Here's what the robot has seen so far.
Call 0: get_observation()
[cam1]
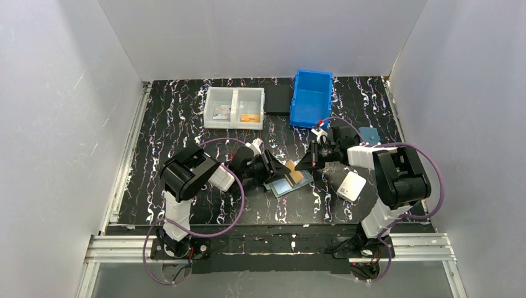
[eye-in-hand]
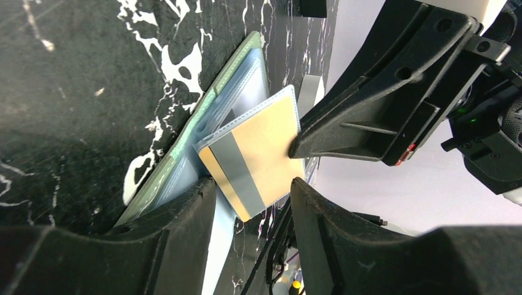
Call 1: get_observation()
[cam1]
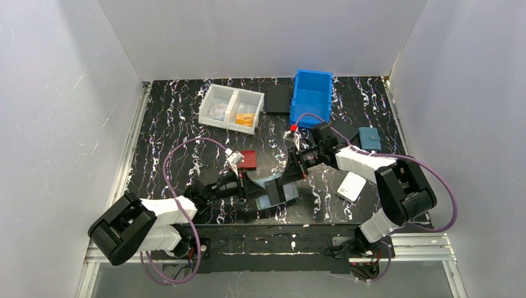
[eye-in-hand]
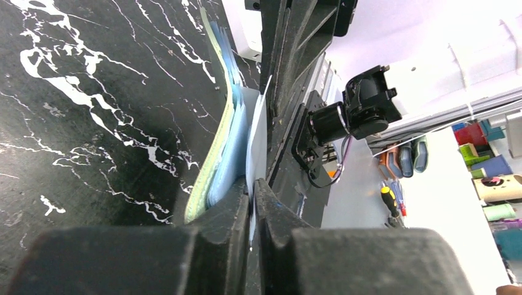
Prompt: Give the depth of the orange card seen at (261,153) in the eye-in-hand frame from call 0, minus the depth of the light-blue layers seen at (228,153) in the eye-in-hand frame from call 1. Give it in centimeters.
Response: 3.3

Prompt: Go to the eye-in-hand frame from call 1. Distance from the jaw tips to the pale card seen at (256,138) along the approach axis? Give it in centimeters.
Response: 0.7

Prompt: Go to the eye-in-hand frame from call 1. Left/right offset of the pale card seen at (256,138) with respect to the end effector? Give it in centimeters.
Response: 0.3 right

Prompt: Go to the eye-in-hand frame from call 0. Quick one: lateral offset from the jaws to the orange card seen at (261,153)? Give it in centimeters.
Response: 0.6 right

